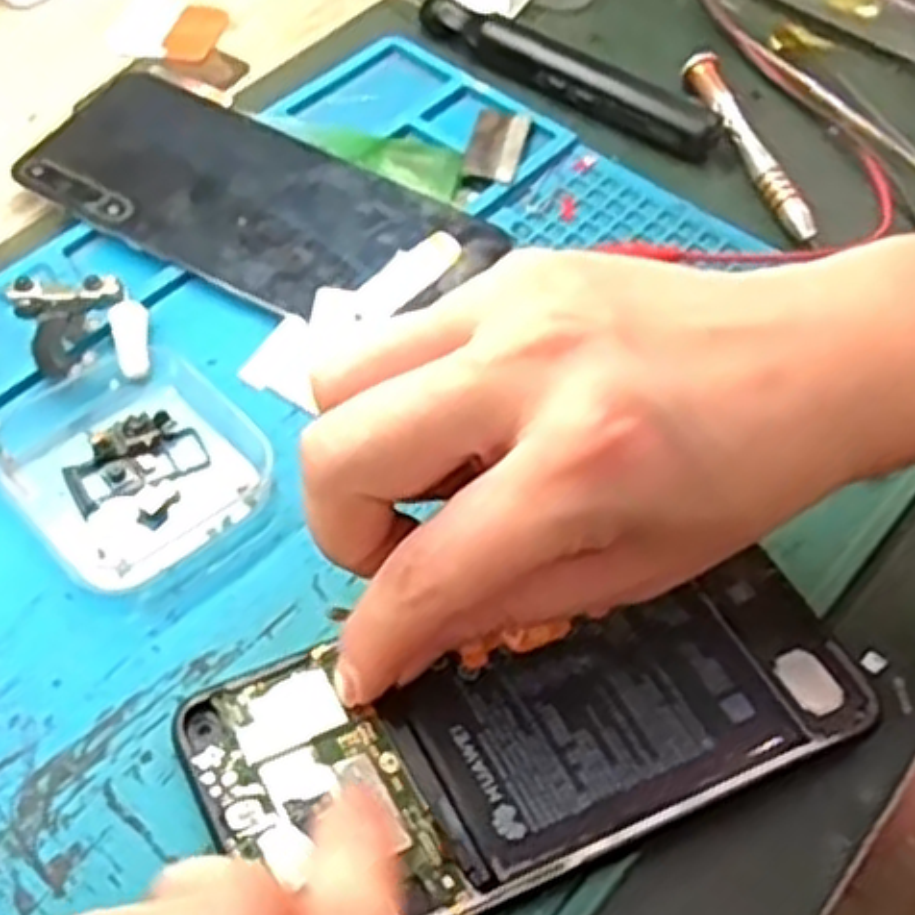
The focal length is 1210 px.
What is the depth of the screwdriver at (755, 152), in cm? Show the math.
Edges: (692, 55), (810, 246)
Actual size across the line of sight: about 7.9 cm
Apparent size = sqrt((810 - 692)^2 + (246 - 55)^2) = 225 px
Depth = focal length * actual size / apparent size = 1210 * 7.9 / 225 = 42.5 cm
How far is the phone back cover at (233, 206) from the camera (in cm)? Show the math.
Edges: (60, 124), (439, 296)
Actual size across the line of sight: about 13.7 cm
Apparent size = sqrt((439 - 60)^2 + (296 - 124)^2) = 416 px
Depth = focal length * actual size / apparent size = 1210 * 13.7 / 416 = 39.8 cm
